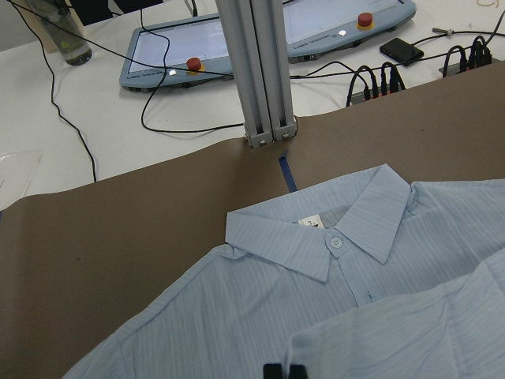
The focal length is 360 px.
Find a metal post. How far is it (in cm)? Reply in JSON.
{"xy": [257, 71], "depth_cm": 40.4}
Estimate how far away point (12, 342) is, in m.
0.397
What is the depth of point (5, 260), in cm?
46.1
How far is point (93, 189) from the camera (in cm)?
50.7
